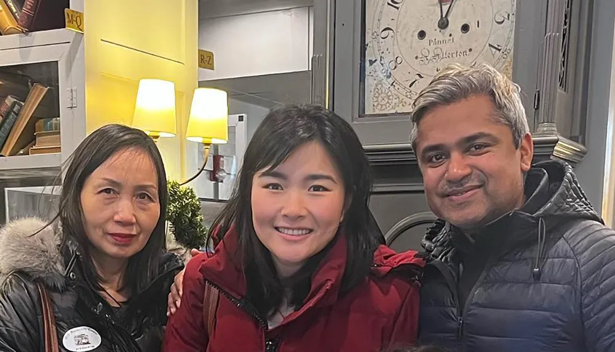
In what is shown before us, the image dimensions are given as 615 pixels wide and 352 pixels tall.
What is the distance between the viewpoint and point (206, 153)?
9.28 feet

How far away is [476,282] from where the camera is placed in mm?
1104

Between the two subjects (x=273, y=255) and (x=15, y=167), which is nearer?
(x=273, y=255)

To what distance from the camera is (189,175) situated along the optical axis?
313cm

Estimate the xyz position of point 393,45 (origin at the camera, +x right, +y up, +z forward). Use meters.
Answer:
(0.23, 0.34, 1.60)

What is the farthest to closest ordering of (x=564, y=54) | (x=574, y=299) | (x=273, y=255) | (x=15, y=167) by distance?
(x=15, y=167)
(x=564, y=54)
(x=273, y=255)
(x=574, y=299)

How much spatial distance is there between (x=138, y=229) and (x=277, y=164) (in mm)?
406

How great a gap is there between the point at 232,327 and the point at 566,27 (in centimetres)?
109

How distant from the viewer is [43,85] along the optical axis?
2.52m

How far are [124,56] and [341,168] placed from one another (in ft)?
5.99

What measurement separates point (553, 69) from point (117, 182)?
1.01 meters

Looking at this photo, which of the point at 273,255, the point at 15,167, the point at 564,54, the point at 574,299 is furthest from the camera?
the point at 15,167

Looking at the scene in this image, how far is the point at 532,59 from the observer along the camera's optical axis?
140cm

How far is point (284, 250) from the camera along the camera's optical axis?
113cm

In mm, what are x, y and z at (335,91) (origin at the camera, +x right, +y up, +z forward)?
(75, 227, 1635)

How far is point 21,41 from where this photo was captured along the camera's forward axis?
251 cm

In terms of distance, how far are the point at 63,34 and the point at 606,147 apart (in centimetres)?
204

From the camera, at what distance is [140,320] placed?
1365 mm

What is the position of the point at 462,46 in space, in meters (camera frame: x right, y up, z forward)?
(0.39, 0.32, 1.52)

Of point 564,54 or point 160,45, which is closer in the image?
point 564,54

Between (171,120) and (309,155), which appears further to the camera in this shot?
(171,120)

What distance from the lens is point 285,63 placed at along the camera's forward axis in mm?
3348

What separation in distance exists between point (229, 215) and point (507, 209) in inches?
22.0
